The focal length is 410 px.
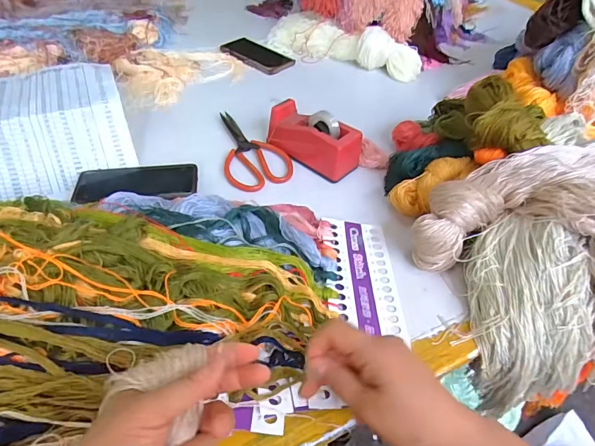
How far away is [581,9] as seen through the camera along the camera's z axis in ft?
1.97

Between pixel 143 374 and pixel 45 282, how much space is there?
186 mm

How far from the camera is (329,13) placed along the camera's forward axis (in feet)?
2.97

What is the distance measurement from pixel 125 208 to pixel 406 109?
1.773 feet

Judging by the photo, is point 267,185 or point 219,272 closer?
point 219,272

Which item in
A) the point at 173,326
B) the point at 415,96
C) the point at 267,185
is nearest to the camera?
the point at 173,326

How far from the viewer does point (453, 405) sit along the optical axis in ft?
0.99

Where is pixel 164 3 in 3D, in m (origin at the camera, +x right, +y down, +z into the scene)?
(-0.348, -0.573, 1.078)

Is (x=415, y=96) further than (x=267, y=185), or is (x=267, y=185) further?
(x=415, y=96)

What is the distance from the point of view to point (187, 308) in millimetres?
431

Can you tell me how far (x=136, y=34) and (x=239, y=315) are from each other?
0.70 meters

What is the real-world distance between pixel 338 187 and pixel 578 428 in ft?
2.95

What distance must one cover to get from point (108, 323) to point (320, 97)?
1.975 ft

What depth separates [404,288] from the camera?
0.50 metres

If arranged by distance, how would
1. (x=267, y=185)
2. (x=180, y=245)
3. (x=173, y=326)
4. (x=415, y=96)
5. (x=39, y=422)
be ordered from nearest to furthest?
(x=39, y=422) → (x=173, y=326) → (x=180, y=245) → (x=267, y=185) → (x=415, y=96)

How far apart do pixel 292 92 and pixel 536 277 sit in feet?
1.88

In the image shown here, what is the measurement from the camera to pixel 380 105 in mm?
813

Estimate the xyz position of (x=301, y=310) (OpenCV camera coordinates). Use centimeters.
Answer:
(0.5, 9.5, 45.1)

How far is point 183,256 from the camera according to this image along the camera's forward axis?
0.47 meters

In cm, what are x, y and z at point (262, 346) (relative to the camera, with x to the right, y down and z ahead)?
(-3.6, 12.5, 42.1)

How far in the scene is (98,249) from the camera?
0.43m

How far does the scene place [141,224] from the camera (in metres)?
0.46

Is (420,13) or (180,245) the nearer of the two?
(180,245)
